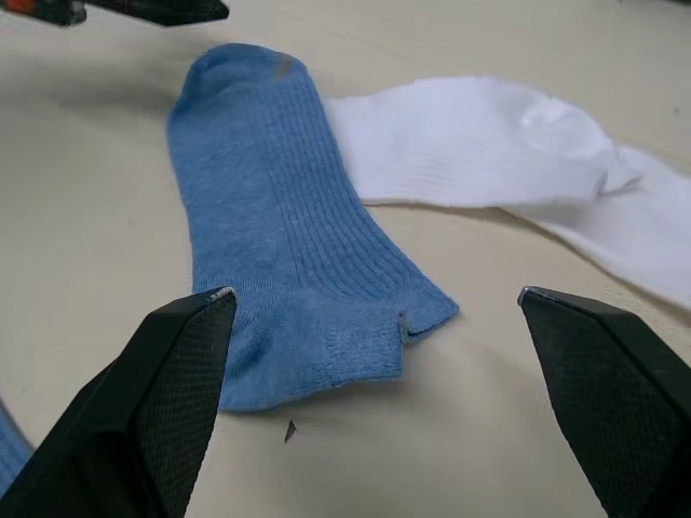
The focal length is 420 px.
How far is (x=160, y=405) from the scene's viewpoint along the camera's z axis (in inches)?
2.44

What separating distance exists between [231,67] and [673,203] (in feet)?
0.782

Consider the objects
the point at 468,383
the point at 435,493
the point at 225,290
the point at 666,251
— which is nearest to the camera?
the point at 225,290

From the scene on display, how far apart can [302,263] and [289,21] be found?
0.752ft

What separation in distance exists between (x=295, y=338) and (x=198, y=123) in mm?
146

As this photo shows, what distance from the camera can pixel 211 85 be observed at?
0.242m

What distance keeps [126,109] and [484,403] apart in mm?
243

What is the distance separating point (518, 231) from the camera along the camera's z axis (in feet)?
0.630

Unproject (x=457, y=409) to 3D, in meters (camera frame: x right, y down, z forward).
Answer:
(0.038, 0.051, 0.139)

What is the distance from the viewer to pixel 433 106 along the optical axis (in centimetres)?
20.7

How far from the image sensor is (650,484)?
6.2 centimetres

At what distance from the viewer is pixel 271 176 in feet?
0.669

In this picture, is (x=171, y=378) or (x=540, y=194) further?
(x=540, y=194)

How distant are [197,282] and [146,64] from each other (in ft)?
0.605

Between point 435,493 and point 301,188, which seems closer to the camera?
point 435,493

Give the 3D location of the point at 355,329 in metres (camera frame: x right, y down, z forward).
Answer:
(0.004, 0.025, 0.145)

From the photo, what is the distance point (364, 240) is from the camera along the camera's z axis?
0.594 feet

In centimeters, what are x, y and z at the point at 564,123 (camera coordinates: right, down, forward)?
(11.2, -6.8, 21.1)

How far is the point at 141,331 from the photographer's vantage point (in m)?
0.071

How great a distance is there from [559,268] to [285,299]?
0.384 feet

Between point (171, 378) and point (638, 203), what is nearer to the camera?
point (171, 378)

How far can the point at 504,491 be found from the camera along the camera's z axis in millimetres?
113

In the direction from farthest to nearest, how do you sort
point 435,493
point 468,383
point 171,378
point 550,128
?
point 550,128, point 468,383, point 435,493, point 171,378
